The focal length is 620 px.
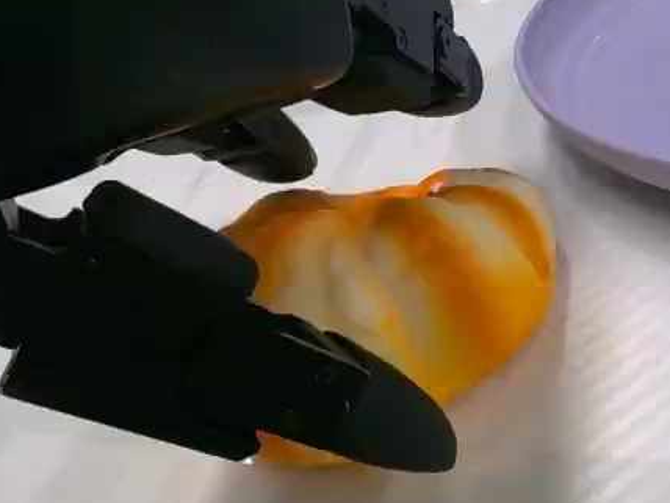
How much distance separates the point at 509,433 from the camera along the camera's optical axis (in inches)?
5.61

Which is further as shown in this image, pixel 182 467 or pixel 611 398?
pixel 182 467

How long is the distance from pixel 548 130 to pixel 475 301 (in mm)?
112

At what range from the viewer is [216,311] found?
0.308 feet

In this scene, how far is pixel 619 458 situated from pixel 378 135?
18.0 cm

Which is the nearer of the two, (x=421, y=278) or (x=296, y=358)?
(x=296, y=358)

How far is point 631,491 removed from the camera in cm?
12.2

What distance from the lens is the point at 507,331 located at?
14.1 centimetres

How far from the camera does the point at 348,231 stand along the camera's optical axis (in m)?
0.14

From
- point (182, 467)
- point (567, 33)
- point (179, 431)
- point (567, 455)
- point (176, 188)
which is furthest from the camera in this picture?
point (176, 188)

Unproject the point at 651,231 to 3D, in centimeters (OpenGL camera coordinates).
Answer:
(8.8, 0.6, -16.8)

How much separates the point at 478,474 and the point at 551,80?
14.2 centimetres

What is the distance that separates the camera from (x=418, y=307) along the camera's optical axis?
13.6 centimetres

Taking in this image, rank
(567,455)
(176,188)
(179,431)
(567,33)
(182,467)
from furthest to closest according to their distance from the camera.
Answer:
1. (176,188)
2. (567,33)
3. (182,467)
4. (567,455)
5. (179,431)

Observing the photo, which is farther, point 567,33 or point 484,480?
point 567,33

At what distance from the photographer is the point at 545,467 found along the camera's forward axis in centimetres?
13.3

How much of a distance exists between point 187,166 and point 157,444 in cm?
18.3

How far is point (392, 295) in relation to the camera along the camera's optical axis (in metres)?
0.14

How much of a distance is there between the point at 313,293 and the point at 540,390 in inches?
2.40

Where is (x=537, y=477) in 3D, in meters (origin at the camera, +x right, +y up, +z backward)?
(0.044, -0.049, -0.132)

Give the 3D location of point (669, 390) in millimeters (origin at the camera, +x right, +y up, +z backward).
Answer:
(74, -31, -133)

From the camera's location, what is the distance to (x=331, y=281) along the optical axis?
0.13m

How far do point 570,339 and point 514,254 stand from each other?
0.094 feet
